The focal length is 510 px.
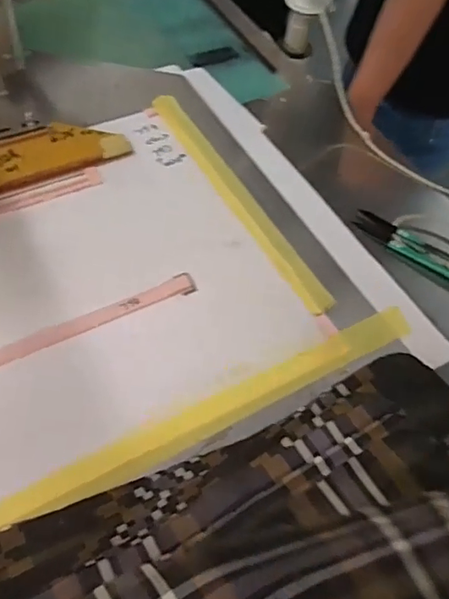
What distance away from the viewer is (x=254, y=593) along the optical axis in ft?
0.84

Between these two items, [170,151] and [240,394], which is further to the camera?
[170,151]

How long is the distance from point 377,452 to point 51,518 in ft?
0.68

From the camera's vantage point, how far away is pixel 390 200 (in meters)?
0.77

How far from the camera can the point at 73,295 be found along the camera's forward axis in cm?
40.7

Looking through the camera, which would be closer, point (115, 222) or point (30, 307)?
point (30, 307)

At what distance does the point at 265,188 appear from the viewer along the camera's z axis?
0.48 meters

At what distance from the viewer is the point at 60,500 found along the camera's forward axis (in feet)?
1.00

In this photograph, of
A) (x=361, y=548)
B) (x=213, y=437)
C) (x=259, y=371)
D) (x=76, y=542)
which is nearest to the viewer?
(x=361, y=548)

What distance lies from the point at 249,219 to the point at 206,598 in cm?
29.4

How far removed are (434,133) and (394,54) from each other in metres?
0.16

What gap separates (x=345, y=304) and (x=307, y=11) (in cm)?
43.0

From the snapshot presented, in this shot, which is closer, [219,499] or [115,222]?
[219,499]

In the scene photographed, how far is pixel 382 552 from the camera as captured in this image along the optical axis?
0.831ft

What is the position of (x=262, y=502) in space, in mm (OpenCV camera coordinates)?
(22, 120, 304)

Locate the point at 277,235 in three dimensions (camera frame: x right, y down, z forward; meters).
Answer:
(0.045, -0.054, 0.442)

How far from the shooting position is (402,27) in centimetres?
59.7

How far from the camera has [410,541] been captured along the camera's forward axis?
24.7 centimetres

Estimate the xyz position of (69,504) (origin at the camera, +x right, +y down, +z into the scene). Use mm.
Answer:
(-95, 125, 306)

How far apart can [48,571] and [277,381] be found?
0.617ft

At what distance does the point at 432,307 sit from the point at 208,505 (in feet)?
0.89

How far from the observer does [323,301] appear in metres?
0.41

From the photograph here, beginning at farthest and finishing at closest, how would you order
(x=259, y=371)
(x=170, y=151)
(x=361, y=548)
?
1. (x=170, y=151)
2. (x=259, y=371)
3. (x=361, y=548)
